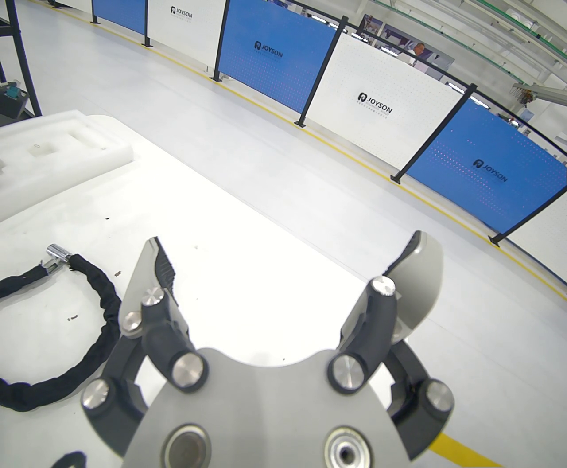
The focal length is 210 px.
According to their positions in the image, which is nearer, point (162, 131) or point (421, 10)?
point (162, 131)

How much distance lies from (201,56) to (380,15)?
285.3cm

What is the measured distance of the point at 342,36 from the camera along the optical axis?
6.763ft

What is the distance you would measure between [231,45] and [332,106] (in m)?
1.44

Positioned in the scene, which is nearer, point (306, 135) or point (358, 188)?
point (358, 188)

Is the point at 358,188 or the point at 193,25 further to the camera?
the point at 193,25

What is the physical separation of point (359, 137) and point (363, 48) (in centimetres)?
88.0

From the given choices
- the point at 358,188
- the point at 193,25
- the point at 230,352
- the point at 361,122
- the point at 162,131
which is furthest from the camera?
the point at 193,25

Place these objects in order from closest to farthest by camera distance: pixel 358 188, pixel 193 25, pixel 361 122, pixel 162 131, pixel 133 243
pixel 133 243, pixel 162 131, pixel 358 188, pixel 361 122, pixel 193 25

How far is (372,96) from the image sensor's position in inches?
87.42

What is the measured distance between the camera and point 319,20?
2194 millimetres

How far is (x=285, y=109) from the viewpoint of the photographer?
2.76m

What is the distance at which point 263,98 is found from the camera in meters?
2.83

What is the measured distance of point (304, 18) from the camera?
2.11 m

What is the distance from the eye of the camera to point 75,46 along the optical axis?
2.23 metres

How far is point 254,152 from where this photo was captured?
74.36 inches

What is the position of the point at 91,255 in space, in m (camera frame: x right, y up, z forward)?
(-0.298, -0.052, 0.350)

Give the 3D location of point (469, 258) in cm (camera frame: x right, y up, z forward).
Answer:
(194.7, -32.8, 190.9)

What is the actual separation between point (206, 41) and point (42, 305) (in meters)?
3.44

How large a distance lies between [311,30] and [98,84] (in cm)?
215.7

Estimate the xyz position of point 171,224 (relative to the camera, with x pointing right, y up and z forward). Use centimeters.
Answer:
(-20.4, -0.1, 44.1)

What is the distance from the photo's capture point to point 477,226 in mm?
2425

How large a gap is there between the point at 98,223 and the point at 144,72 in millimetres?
2747
